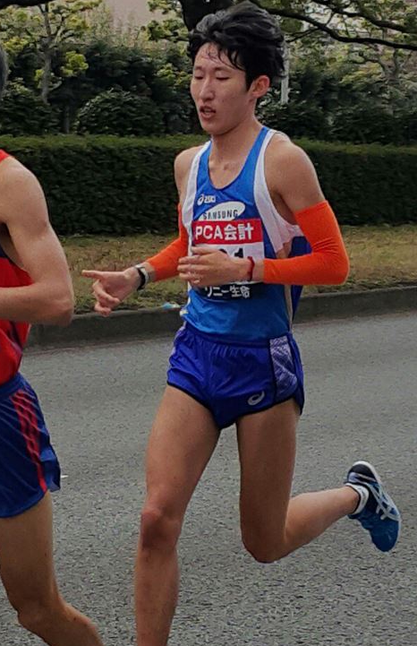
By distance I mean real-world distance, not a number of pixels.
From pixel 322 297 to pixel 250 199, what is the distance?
11.1 metres

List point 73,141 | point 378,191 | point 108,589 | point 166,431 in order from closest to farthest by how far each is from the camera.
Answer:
1. point 166,431
2. point 108,589
3. point 73,141
4. point 378,191

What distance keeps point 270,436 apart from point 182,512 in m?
0.34

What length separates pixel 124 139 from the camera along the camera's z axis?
19.1 metres

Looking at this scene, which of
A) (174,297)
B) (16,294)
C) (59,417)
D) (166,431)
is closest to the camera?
(16,294)

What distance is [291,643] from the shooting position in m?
4.77

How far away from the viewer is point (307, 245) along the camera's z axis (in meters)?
4.24

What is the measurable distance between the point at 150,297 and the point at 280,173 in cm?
1009

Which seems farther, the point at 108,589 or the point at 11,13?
the point at 11,13

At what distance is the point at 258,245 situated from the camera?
4.14m

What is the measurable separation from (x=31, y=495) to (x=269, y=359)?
976 millimetres

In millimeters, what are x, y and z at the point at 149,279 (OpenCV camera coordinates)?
(-182, -136, 4421)

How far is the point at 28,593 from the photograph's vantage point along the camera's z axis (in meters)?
3.41

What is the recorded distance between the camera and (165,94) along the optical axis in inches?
1428

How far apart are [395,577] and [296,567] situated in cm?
41

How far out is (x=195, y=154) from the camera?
14.3ft

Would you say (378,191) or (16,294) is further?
(378,191)

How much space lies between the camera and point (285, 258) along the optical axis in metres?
4.18

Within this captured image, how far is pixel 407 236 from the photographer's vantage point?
2114 cm

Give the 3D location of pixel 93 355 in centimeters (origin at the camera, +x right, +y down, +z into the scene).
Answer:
(-98, 27, 1211)

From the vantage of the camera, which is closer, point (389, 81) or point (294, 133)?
point (294, 133)

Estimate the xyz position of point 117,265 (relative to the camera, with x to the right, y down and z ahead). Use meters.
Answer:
(-1.00, -0.63, 15.62)

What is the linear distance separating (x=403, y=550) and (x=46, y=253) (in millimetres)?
3125
